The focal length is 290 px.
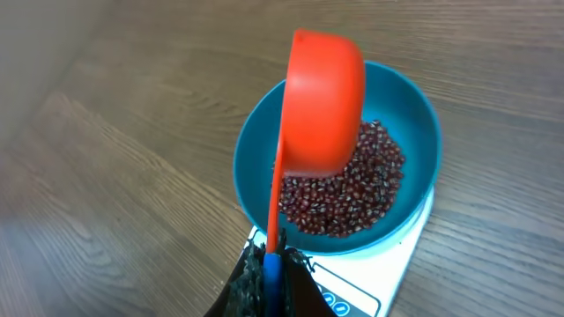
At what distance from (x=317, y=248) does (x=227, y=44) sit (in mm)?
399

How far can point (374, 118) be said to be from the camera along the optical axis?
0.919ft

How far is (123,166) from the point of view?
0.480 m

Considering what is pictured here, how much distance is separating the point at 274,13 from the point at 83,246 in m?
0.486

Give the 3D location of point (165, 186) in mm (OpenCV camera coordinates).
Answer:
(-170, 43, 424)

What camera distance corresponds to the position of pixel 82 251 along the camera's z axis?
0.440 meters

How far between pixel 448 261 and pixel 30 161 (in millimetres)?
785

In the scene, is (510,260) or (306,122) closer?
(306,122)

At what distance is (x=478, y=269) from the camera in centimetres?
23.9

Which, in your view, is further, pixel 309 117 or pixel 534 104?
pixel 534 104

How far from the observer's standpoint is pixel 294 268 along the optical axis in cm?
7.6

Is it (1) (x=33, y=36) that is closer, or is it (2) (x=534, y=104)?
(2) (x=534, y=104)

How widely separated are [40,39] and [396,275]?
0.873 m

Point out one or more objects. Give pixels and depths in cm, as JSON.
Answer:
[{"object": "orange scoop", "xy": [322, 101], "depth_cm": 10.2}]

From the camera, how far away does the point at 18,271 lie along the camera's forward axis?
48.5cm

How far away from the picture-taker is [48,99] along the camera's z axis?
27.45 inches

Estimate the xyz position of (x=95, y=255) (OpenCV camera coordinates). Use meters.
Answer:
(-0.276, 0.148, 0.426)

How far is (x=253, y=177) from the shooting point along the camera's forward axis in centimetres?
27.2
